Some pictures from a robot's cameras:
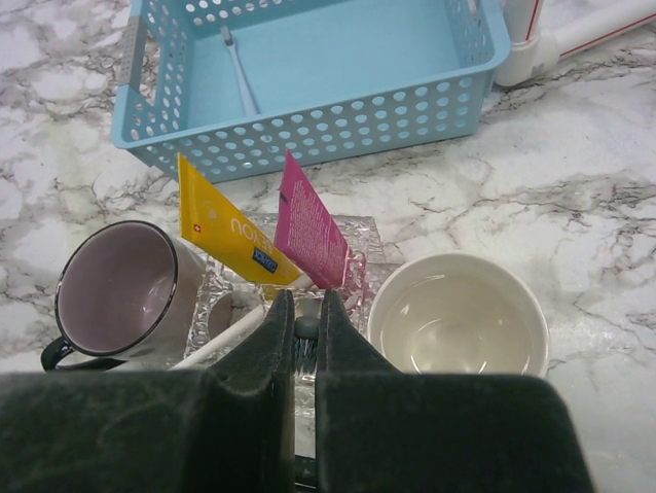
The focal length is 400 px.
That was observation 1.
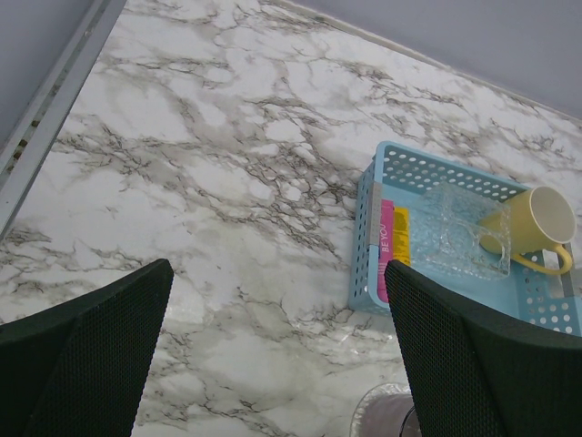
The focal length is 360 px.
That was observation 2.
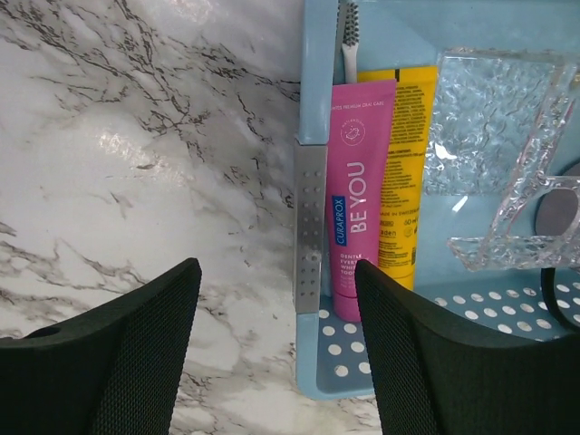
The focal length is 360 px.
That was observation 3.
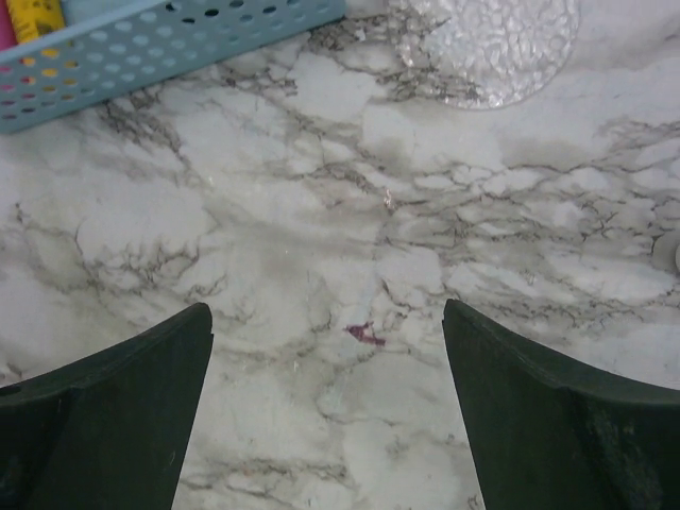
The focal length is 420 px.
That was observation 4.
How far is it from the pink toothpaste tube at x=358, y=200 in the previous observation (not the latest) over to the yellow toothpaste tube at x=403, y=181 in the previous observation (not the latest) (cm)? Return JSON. {"answer_cm": 3.5}
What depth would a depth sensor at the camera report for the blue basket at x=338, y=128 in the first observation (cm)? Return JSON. {"answer_cm": 30.9}
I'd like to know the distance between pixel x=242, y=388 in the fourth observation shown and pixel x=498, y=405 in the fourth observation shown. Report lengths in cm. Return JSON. {"answer_cm": 22.4}
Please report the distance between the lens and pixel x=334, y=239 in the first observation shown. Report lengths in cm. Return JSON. {"answer_cm": 21.7}
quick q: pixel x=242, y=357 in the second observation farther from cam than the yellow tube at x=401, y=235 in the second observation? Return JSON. {"answer": false}
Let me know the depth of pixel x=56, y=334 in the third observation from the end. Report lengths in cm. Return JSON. {"answer_cm": 7.9}
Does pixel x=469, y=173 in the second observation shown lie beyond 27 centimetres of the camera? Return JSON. {"answer": true}
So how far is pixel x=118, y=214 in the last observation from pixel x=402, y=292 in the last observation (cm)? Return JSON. {"answer_cm": 20.8}
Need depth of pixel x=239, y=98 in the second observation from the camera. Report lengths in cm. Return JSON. {"answer_cm": 51.1}
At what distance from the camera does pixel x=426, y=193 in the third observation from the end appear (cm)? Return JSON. {"answer_cm": 47.9}
